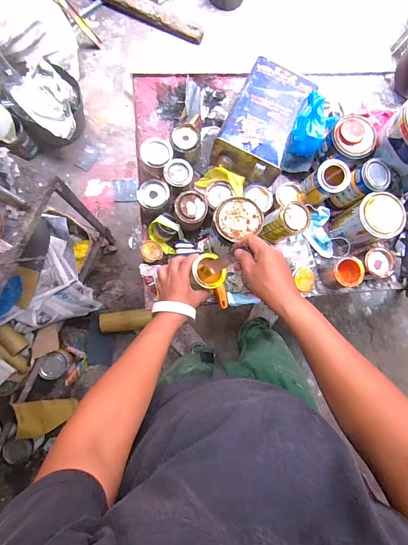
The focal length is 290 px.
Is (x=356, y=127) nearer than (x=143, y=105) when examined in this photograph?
Yes

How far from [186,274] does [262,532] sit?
42.5 centimetres

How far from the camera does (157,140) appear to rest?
2.260 ft

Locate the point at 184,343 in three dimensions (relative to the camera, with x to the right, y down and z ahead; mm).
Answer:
(-88, 320, 1330)

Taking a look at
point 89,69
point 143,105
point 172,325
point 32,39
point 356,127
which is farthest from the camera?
point 89,69

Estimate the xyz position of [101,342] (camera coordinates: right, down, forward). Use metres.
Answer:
(-0.467, 0.319, 1.334)

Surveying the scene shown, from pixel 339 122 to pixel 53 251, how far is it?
3.303 feet

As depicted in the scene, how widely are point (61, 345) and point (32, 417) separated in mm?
284

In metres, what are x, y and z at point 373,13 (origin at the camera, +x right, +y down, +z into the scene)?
(0.997, -1.526, 1.734)

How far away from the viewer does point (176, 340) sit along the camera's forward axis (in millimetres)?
1353

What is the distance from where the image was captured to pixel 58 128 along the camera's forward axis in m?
1.254

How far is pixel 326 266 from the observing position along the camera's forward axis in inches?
29.71

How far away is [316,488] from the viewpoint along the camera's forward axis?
272 millimetres

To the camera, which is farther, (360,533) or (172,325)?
(172,325)

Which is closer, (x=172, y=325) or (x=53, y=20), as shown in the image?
(x=172, y=325)

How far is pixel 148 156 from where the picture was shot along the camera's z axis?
0.678 meters

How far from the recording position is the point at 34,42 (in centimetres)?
126.6

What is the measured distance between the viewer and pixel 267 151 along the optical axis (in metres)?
0.659

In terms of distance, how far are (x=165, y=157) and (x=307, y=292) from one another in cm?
47.5

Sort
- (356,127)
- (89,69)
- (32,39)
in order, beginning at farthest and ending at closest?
(89,69), (32,39), (356,127)

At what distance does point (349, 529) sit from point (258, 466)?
85mm

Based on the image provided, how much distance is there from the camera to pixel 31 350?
1152 mm

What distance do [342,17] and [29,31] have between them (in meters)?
1.729
